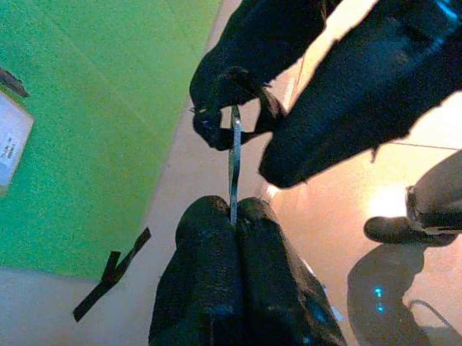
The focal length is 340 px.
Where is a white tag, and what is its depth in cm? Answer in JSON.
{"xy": [8, 153], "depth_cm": 23.1}
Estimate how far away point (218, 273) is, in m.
0.07
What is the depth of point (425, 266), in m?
0.71
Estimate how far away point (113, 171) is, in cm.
34.1
